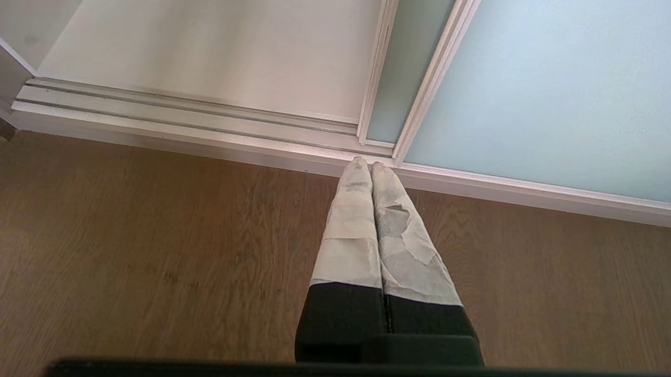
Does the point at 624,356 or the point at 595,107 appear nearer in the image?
the point at 595,107

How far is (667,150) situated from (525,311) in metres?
0.394

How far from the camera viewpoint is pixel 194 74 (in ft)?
2.504

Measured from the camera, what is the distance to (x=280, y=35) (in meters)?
0.821

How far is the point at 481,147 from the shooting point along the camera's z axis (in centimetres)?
60.5

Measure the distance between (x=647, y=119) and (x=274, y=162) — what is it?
25.95 inches

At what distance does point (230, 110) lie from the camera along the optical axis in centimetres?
73.6

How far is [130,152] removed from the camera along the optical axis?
29.96 inches

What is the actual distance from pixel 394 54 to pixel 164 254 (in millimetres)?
576

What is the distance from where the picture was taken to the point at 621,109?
0.482 metres

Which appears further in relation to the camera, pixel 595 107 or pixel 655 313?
pixel 655 313

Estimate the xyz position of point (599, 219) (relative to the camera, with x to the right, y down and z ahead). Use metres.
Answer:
(0.639, 0.075, 0.801)

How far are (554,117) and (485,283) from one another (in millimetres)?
379

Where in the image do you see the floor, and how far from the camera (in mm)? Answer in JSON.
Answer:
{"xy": [157, 235], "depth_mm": 694}

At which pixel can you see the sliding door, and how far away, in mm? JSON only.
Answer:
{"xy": [550, 94], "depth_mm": 463}

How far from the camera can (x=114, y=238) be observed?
2.245ft

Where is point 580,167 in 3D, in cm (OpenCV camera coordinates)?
(47.4, -4.0, 64.2)

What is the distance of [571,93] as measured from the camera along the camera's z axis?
0.458 metres
